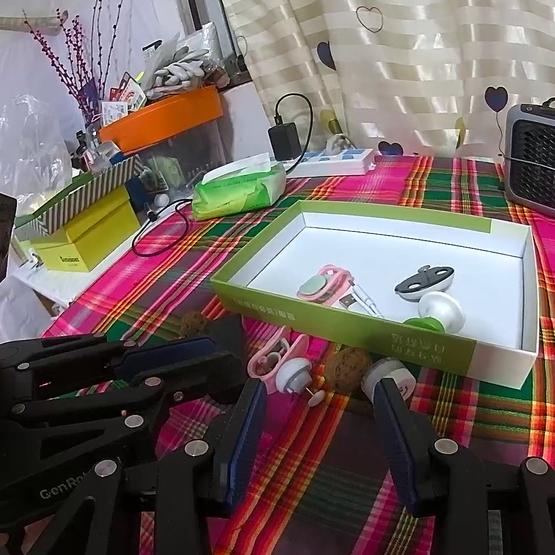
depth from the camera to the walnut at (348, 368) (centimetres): 17.6
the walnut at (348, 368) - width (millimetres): 24
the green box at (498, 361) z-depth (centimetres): 15.6
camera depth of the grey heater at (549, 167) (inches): 10.2
